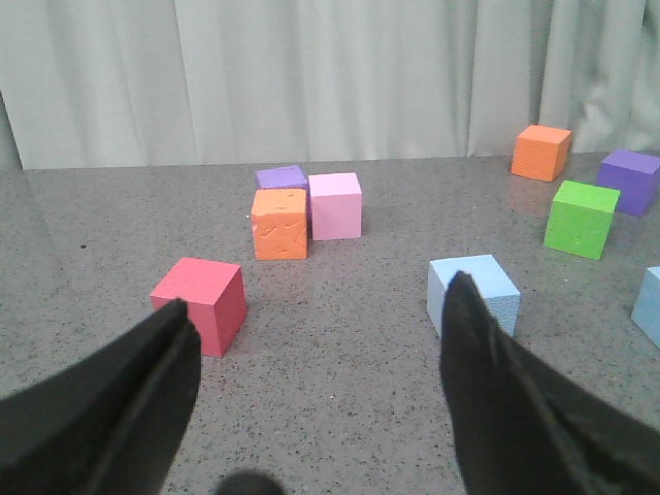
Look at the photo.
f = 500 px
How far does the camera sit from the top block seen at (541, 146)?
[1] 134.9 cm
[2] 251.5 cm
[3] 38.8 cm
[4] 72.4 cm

4

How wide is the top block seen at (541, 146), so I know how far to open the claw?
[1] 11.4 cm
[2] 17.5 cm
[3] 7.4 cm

3

